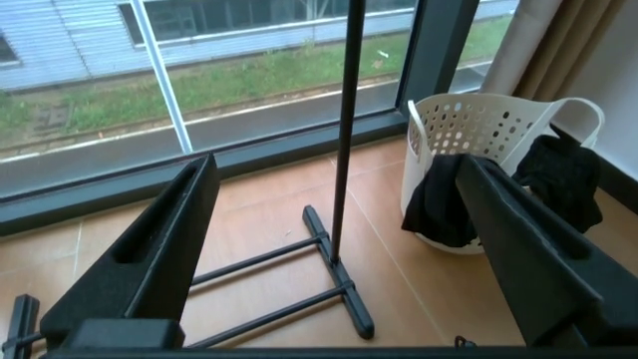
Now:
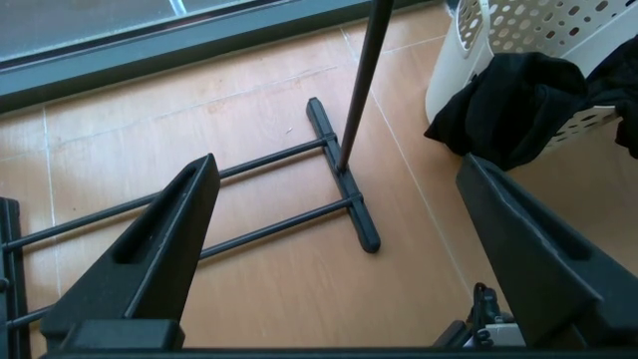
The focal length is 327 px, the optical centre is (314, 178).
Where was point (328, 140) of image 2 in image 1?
[321, 237]
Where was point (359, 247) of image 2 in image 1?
[354, 334]
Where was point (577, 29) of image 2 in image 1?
[503, 146]
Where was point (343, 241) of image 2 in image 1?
[340, 328]
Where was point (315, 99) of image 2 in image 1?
[309, 206]
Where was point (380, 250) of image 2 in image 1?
[374, 335]
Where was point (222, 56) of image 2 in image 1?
[234, 178]
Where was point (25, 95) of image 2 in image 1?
[70, 209]
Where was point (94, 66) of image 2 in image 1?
[130, 186]
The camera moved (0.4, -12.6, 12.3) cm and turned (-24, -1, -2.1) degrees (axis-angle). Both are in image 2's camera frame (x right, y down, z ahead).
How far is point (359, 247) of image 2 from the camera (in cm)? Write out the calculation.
In image 1: (354, 334)
Lens distortion: small
Without the rotation = (354, 334) rotated by (24, 1, 2.1) degrees = (353, 188)
Disparity in y = 188 − 247 = -59 px
Pixels from centre = 188 − 178 = 10 px
Depth = (focal length × move down − pixels from centre × move ahead) ÷ disparity = (327 × (-12.6) − 10 × 12.3) ÷ (-59) = (-4120.2 − 123) ÷ (-59) = -4243.2 ÷ (-59) = 71.9 cm
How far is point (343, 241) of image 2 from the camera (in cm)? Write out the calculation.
In image 1: (340, 328)
Lens distortion: small
Without the rotation = (340, 328) rotated by (24, 1, 2.1) degrees = (341, 183)
Disparity in y = 183 − 241 = -58 px
Pixels from centre = 183 − 178 = 5 px
Depth = (focal length × move down − pixels from centre × move ahead) ÷ disparity = (327 × (-12.6) − 5 × 12.3) ÷ (-58) = (-4120.2 − 61.5) ÷ (-58) = -4181.7 ÷ (-58) = 72.1 cm
